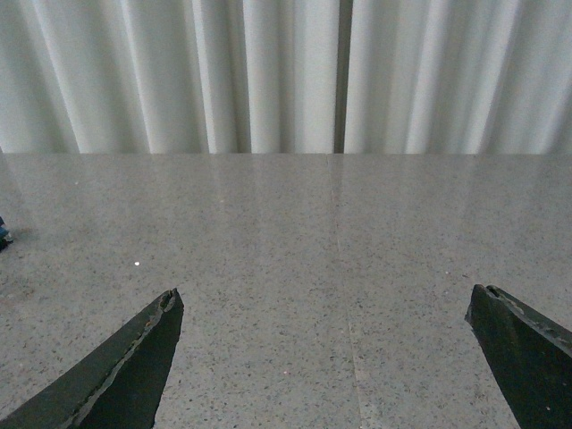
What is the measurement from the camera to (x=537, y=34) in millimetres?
580

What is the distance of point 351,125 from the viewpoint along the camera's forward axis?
0.653 m

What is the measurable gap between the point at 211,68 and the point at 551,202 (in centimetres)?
56.9

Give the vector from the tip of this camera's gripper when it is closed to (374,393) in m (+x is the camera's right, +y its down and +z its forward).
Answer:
(0.055, 0.101, 0.150)

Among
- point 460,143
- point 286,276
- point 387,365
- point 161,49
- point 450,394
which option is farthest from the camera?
point 460,143

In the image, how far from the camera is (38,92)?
0.667 metres

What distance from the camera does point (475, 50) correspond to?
1.964 ft

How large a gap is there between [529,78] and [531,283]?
44.8 centimetres

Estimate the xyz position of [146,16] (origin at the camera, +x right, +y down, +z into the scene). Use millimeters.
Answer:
(-233, -336, 585)

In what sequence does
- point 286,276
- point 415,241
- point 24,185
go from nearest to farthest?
point 286,276
point 415,241
point 24,185

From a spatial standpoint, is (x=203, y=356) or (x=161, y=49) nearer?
(x=203, y=356)

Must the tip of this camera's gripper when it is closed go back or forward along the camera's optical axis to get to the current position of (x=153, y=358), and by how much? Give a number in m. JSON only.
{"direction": "back", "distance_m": 0.018}

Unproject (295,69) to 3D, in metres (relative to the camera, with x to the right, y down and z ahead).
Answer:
(0.016, -0.267, 0.634)

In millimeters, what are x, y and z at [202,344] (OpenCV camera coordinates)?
(-68, 102, 289)

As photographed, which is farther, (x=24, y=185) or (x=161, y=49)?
(x=161, y=49)

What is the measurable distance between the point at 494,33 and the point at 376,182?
1.041ft

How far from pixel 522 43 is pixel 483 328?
26.95 inches

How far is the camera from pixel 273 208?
0.482 metres

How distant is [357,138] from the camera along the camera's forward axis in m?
0.664

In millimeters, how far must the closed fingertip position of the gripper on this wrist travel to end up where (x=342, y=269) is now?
274

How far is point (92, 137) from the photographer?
68.7cm

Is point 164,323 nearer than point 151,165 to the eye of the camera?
Yes

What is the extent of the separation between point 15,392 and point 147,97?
0.524 meters

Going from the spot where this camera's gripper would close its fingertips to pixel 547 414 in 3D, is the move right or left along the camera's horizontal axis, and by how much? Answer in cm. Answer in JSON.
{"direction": "right", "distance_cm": 4.8}

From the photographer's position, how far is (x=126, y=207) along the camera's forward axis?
490mm

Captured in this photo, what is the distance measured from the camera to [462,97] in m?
0.637

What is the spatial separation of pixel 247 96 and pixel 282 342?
49.9 cm
